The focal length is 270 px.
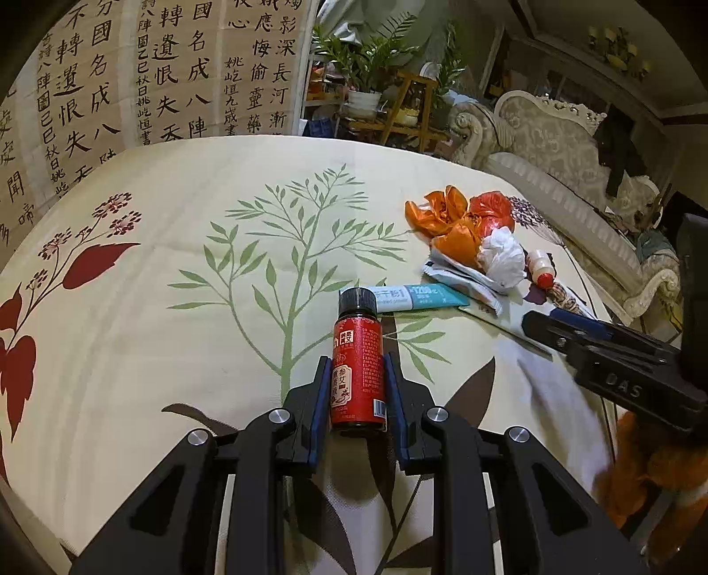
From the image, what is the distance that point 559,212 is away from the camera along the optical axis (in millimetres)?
1163

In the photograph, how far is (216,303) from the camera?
151 millimetres

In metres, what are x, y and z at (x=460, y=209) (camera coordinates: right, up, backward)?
(0.090, 0.077, -0.216)

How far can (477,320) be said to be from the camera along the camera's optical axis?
0.598 ft

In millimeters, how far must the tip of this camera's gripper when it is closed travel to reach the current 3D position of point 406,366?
34

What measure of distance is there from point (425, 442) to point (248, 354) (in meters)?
0.102

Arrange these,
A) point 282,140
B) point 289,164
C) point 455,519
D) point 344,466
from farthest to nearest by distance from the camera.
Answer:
point 282,140 → point 289,164 → point 344,466 → point 455,519

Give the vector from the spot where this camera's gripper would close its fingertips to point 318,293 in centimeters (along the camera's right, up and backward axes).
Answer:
(-2.5, 3.7, -4.1)

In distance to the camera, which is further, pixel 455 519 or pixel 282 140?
pixel 282 140

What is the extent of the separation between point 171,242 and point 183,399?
0.430 ft

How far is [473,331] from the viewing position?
0.574ft

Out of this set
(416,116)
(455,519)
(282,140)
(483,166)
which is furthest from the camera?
(483,166)

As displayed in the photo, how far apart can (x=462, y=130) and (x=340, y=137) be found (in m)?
0.748

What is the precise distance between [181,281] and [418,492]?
0.187 meters

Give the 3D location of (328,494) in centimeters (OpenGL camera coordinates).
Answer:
(-1.3, -8.8, -9.7)

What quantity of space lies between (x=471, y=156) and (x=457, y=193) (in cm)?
152.6

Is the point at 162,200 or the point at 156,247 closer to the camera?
the point at 156,247

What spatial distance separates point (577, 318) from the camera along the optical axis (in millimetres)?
154

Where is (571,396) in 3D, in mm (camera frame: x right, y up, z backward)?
(165, -76, -150)

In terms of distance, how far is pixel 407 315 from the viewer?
17.4 cm

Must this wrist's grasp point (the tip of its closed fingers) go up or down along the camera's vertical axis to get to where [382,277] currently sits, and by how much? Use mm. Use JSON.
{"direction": "up", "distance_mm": 48}

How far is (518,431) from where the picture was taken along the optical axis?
0.210 feet

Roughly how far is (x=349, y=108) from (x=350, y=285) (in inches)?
45.95

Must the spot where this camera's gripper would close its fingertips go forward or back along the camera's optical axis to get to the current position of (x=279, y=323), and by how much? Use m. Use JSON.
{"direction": "forward", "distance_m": 0.021}

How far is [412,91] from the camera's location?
984 millimetres

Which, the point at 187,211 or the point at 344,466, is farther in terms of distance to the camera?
the point at 187,211

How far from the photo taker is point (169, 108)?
1.626 feet
